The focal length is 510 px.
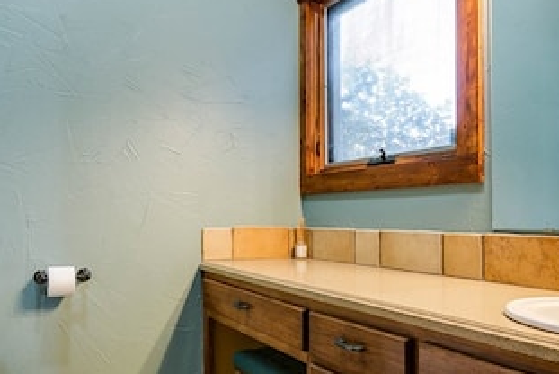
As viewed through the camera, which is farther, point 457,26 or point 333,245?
point 333,245

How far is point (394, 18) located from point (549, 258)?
42.4 inches

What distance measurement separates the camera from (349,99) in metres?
2.30

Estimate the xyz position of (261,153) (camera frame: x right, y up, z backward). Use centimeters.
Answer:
(-10, 15, -232)

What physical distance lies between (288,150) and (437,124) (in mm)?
725

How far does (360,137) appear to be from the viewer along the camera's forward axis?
7.28 ft

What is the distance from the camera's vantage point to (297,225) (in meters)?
2.40

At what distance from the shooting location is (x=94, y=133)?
1921mm

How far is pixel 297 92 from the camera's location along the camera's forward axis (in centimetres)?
243

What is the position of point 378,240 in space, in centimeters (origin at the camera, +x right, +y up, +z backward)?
(36, -20, -199)

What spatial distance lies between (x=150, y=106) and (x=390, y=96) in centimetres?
95

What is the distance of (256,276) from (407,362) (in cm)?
68

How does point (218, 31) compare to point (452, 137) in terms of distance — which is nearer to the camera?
point (452, 137)

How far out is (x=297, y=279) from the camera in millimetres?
1597

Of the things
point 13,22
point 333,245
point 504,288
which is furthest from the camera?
point 333,245

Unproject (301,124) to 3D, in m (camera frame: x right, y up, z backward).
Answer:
(0.08, 0.28, -2.41)

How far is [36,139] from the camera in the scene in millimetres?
1805

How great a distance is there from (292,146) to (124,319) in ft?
3.55

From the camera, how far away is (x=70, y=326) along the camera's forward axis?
183 centimetres

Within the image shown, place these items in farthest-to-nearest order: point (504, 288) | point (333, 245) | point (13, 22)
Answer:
point (333, 245) > point (13, 22) > point (504, 288)

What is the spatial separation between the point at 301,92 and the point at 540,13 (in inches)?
41.7

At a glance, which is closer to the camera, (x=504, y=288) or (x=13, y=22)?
(x=504, y=288)

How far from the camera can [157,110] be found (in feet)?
6.76
